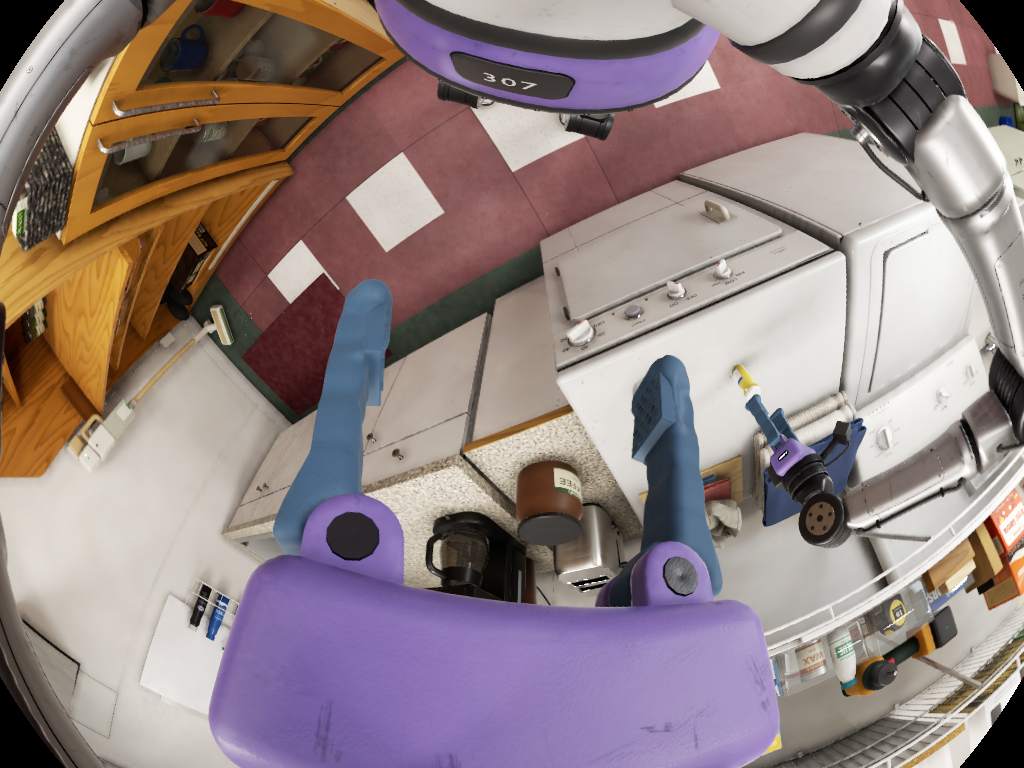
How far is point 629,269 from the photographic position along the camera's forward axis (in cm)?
73.1

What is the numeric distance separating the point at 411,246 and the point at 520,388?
2.762 feet

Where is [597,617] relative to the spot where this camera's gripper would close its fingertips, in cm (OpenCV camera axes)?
(0.8, 4.8, -9.3)

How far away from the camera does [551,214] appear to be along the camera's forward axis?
1.251 m

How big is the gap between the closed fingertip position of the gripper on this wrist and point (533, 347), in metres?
0.896

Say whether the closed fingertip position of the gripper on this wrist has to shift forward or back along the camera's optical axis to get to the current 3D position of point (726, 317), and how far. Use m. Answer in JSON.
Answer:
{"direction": "forward", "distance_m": 0.368}

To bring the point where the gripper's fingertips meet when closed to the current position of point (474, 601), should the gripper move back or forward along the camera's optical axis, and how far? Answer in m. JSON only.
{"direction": "back", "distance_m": 0.093}

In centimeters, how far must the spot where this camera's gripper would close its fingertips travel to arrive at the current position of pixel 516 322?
109.2

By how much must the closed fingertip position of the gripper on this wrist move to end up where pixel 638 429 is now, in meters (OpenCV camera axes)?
(0.042, 0.031, -0.011)

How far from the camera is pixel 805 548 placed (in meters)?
0.696

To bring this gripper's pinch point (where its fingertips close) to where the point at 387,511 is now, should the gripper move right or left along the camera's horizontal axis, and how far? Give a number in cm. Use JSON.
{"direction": "left", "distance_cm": 2.6}

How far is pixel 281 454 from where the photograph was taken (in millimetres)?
1611

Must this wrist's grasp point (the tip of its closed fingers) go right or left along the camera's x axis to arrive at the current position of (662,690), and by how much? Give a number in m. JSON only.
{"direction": "right", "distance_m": 0.016}

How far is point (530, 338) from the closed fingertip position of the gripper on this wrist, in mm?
948

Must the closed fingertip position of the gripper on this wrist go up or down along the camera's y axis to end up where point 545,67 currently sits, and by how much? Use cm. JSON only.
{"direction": "up", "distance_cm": 24.7}

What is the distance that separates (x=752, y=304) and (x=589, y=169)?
933 mm

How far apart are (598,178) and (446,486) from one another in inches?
46.04

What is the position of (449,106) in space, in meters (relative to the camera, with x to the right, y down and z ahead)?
(-0.225, -0.998, 0.993)

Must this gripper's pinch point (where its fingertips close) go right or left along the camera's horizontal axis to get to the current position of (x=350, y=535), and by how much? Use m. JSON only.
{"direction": "left", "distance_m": 0.031}

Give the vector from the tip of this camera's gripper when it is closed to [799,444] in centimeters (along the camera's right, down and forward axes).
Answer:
(38.7, 9.7, 23.3)
